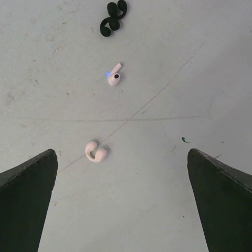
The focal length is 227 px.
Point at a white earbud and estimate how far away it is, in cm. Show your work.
Location: (95, 151)
Edge pixels: (86, 146), (103, 159)
Span in pixels = √((103 − 86)² + (159 − 146)²) = 21 px
True span ≈ 2.7 cm
Depth = focal length × true span / span in pixels = 227 × 2.7 / 21 = 29.2 cm
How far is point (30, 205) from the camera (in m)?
0.11
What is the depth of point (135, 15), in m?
0.30
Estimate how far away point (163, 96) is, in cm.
29.6
